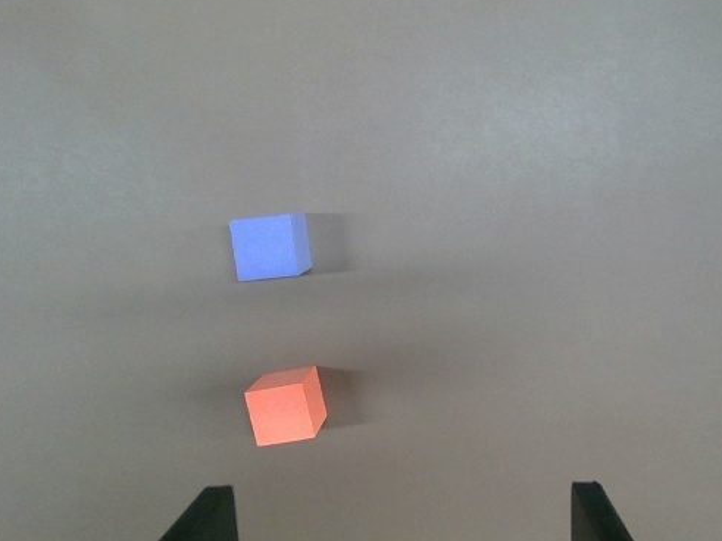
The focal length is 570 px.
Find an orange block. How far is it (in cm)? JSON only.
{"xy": [286, 405], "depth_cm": 57.9}
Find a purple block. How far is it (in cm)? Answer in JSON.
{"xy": [268, 246], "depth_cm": 54.8}
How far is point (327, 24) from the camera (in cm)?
57.1
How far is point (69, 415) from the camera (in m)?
0.652
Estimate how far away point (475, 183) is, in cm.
59.7
